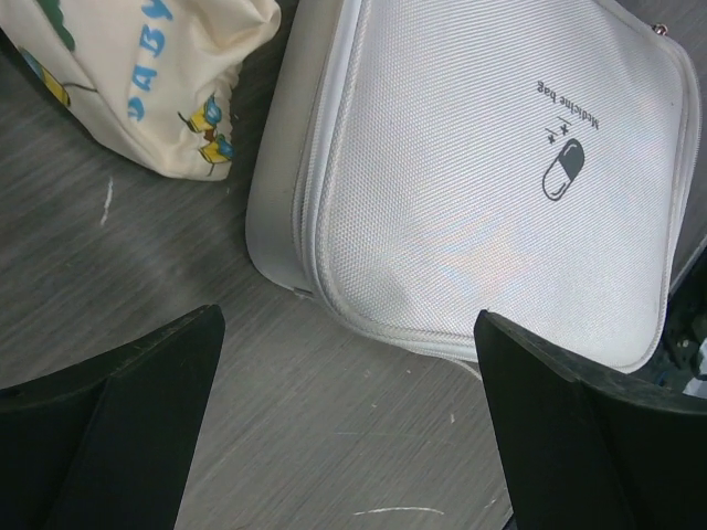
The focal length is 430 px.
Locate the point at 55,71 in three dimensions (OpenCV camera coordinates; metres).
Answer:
(-0.116, -0.077, 0.167)

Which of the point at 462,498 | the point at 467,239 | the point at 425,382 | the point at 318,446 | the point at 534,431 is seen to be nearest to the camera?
the point at 534,431

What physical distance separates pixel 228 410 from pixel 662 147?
312 mm

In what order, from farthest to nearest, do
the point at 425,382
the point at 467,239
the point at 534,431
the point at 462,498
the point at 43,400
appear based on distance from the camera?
the point at 462,498 > the point at 425,382 > the point at 467,239 > the point at 534,431 > the point at 43,400

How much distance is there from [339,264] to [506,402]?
3.13 inches

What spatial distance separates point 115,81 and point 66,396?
0.501 ft

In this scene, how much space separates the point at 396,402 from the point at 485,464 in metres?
0.108

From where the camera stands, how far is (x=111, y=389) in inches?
3.21

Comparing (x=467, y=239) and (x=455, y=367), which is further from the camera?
(x=455, y=367)

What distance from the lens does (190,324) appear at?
0.401 feet

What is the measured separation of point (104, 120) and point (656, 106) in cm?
31.2

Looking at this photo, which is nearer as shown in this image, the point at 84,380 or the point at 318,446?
the point at 84,380

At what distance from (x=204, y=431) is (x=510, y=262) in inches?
7.46

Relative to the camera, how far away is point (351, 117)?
17.6cm

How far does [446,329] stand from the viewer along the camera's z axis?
0.638 feet

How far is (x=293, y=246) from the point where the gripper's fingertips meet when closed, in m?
0.048

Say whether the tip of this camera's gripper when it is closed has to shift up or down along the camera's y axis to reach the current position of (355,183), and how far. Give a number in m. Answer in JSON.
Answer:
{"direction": "up", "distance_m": 0.050}

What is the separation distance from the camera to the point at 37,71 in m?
0.172

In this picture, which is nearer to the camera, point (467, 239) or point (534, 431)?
point (534, 431)

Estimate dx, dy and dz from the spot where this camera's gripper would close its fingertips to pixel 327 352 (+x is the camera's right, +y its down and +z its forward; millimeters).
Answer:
(-14, 38, 128)

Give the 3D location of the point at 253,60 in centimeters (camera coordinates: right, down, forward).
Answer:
(-5.8, -12.0, 24.9)

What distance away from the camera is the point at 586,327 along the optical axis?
0.787 ft

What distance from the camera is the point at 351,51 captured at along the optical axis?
0.589ft

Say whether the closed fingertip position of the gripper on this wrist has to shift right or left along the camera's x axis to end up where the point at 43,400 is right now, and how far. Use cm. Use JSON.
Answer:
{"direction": "left", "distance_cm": 4.7}

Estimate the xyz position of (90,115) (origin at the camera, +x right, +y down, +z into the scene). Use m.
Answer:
(-0.112, -0.065, 0.183)

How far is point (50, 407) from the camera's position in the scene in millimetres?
65

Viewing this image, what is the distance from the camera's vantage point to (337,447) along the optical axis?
283 millimetres
